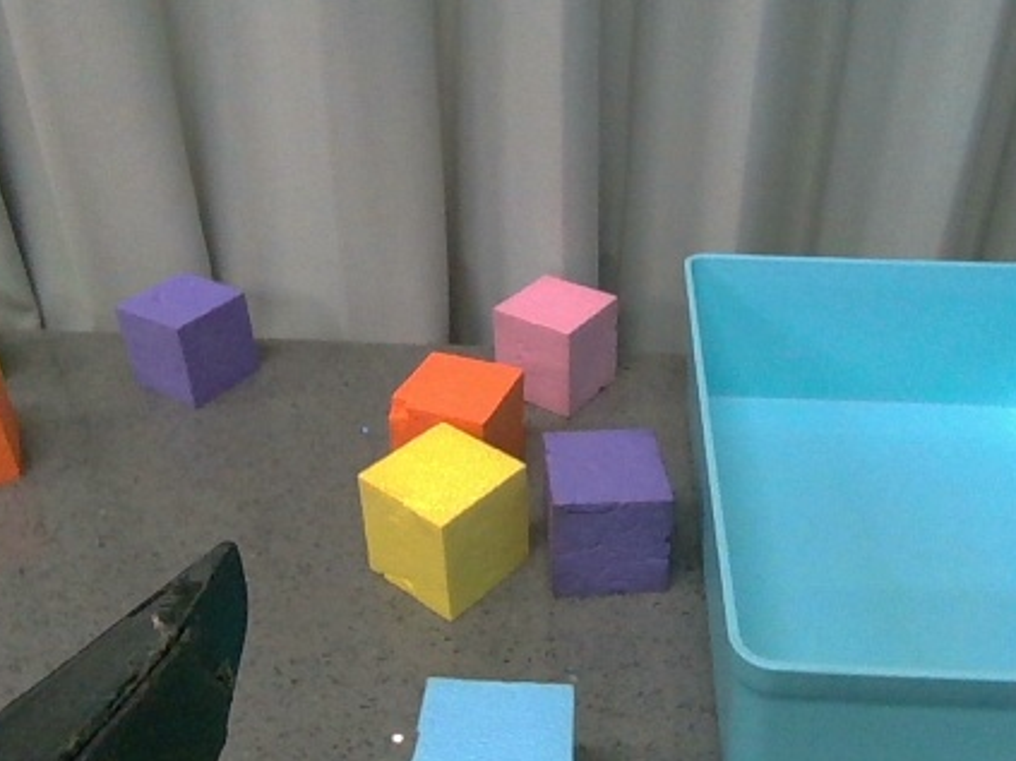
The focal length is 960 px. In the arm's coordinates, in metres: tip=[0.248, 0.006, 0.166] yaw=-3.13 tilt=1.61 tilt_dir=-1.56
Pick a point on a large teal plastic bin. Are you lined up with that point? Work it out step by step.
Large teal plastic bin: pixel (899, 754)
Where the gripper would land if lowered vertically: below the image
Error right in the image ≈ 0.112 m
Error up in the image ≈ 0.151 m
Image right, in the arm's axes = (cos(yaw), sin(yaw)) = (cos(-3.13), sin(-3.13)) = (-1.000, -0.012)
Image up, in the arm's axes = (-sin(yaw), cos(yaw)) = (0.012, -1.000)
Move = error right * image right + error up * image up = 0.112 * (-1.000, -0.012) + 0.151 * (0.012, -1.000) = (-0.110, -0.152) m
New position = tip + move = (0.248, 0.006) + (-0.110, -0.152) = (0.138, -0.146) m
Distance to move = sqrt((-0.110)^2 + (-0.152)^2) = 0.188 m
Lined up (within 0.02 m)? 0.188 >= 0.02, so no
